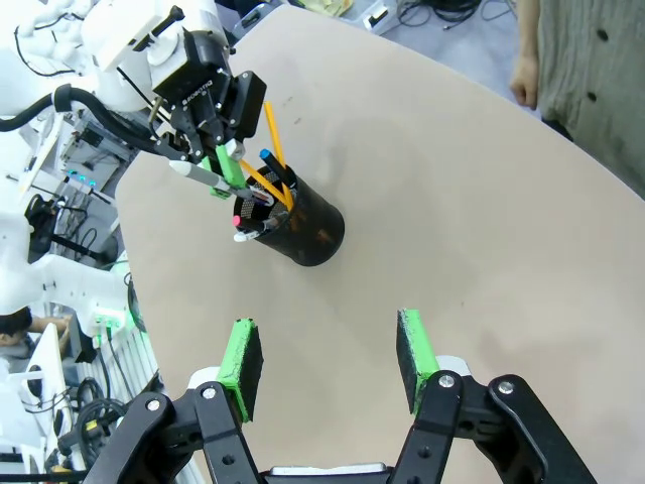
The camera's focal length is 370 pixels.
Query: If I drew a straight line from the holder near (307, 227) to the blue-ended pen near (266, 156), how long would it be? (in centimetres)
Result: About 8.3 cm.
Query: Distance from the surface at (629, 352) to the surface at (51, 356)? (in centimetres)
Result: That's roughly 130.3 cm.
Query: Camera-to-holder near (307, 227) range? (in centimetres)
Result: 36.6 cm.
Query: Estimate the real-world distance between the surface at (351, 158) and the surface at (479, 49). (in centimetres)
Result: Looks like 140.7 cm.
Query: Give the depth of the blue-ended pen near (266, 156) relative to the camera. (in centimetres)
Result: Its depth is about 32.6 cm.
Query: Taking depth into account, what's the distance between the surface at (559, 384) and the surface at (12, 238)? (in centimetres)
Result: approx 92.0 cm
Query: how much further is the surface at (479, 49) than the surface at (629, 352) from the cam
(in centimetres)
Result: Something like 115.7 cm.
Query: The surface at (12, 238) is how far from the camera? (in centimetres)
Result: About 56.6 cm from the camera.
